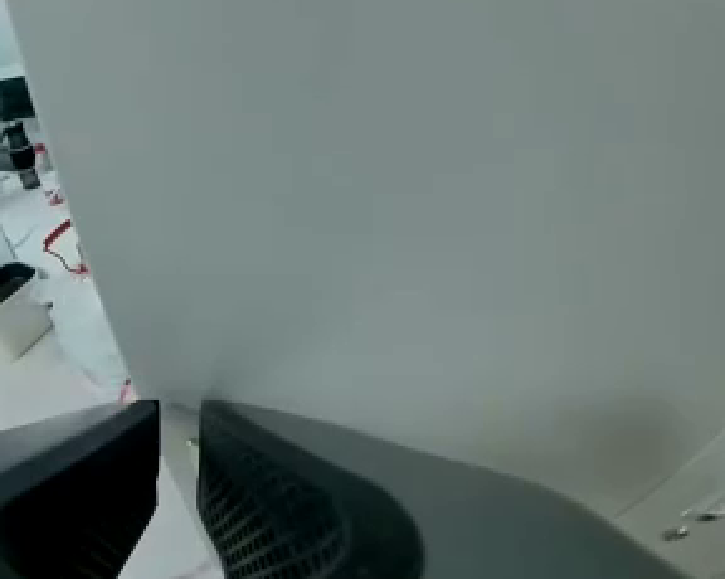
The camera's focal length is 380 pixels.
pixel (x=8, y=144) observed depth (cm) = 83.3
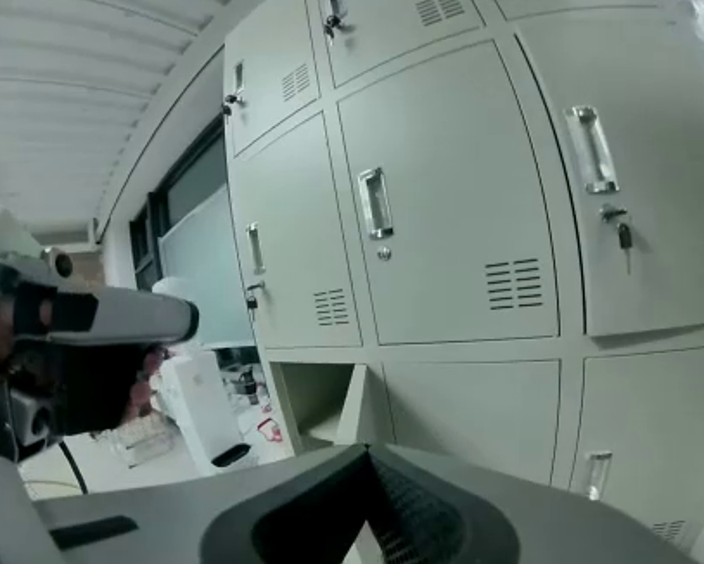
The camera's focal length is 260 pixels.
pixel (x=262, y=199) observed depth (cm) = 53.0
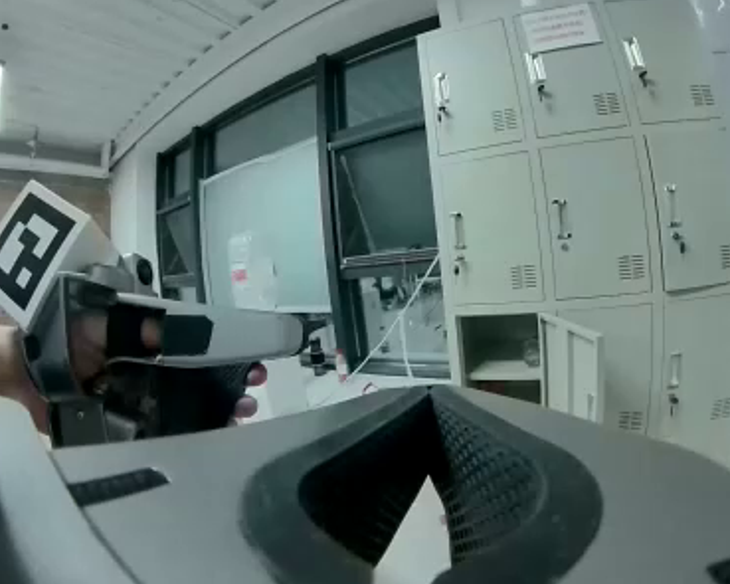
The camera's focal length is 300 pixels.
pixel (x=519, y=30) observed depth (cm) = 59.6
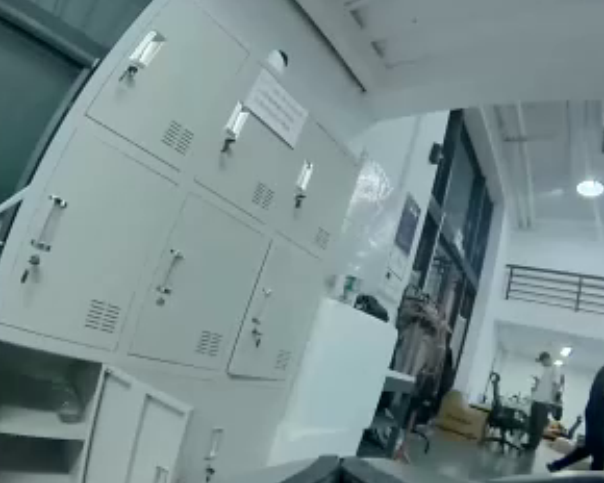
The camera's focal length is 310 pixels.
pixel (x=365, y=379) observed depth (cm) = 125.4
